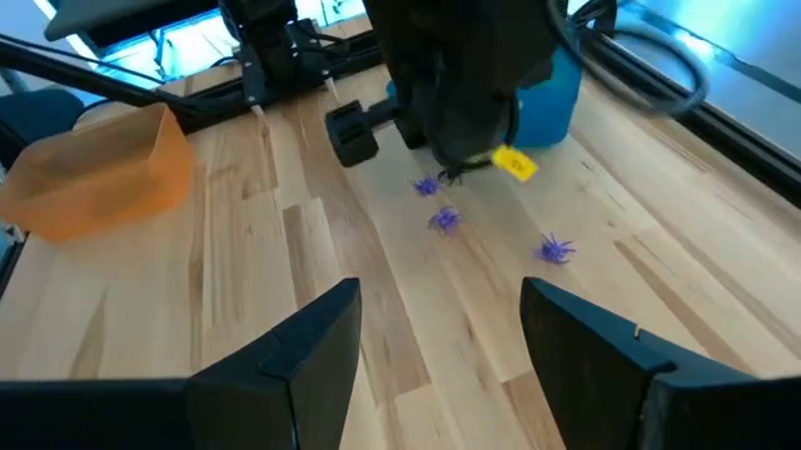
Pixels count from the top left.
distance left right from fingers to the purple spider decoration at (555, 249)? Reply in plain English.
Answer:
The off-center distance of the purple spider decoration at (555, 249) from the gripper centerline is 11.1 cm right.
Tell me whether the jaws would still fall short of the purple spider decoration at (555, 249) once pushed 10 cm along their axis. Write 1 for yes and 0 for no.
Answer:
1
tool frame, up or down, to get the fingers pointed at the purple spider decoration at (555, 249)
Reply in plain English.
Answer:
To aim directly at the purple spider decoration at (555, 249), the end effector must shift, in its own frame, down.
